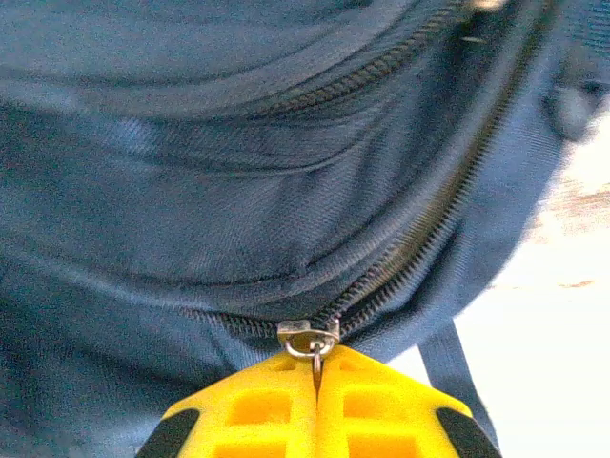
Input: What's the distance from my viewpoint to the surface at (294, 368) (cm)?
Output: about 8 centimeters
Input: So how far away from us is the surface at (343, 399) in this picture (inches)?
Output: about 3 inches
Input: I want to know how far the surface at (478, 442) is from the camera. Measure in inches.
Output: about 2 inches
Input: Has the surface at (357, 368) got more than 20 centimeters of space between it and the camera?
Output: no
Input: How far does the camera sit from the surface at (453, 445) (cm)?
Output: about 5 centimeters
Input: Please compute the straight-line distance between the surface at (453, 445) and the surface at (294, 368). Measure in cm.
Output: about 4 centimeters
